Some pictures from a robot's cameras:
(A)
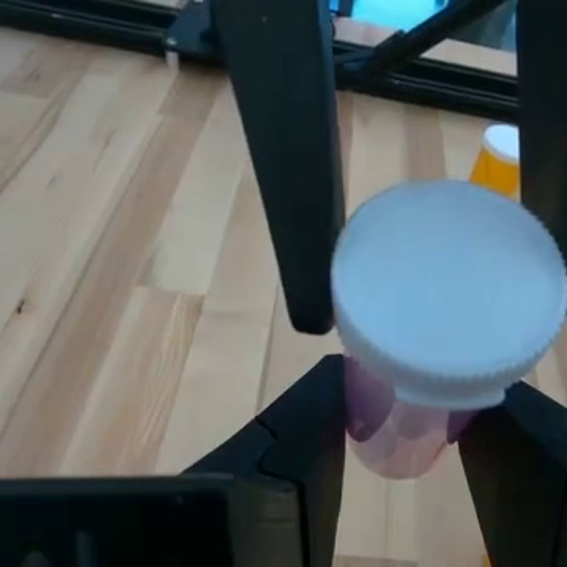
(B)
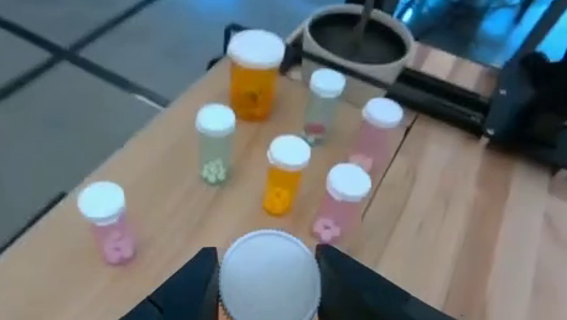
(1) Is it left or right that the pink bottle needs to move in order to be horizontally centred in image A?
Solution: left
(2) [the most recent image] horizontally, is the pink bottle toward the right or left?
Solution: left
